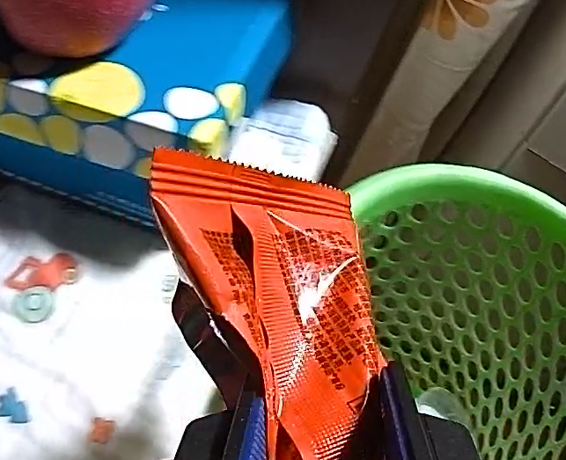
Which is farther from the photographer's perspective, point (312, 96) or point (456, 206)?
point (312, 96)

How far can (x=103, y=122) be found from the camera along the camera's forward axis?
227 mm

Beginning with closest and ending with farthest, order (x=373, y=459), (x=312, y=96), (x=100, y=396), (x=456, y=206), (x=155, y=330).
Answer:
(x=373, y=459)
(x=100, y=396)
(x=155, y=330)
(x=456, y=206)
(x=312, y=96)

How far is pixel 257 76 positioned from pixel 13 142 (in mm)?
134

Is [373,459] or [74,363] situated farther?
[74,363]

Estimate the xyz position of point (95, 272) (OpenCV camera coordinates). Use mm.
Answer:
(-97, 21, 268)

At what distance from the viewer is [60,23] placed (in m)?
0.209

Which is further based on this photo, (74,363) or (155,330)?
(155,330)

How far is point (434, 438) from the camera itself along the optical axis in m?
0.089

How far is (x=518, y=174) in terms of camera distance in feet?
2.032

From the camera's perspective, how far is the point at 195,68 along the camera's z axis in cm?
25.1

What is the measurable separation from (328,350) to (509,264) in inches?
11.16

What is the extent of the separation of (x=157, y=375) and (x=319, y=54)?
9.03 inches

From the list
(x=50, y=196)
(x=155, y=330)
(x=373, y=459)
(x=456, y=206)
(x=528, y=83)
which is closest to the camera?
(x=373, y=459)

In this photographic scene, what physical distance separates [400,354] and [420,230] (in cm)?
15.7

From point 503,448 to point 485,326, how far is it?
107mm

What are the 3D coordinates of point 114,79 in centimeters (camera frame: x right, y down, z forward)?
(-7.8, -6.9, 23.6)

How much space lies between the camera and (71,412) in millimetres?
221

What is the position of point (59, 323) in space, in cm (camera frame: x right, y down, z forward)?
(-10.9, 4.5, 24.6)

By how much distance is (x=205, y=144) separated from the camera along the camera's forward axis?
225 mm

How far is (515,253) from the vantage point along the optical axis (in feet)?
1.155

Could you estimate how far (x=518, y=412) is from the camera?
15.23 inches

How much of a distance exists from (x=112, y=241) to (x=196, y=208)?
7.13 inches
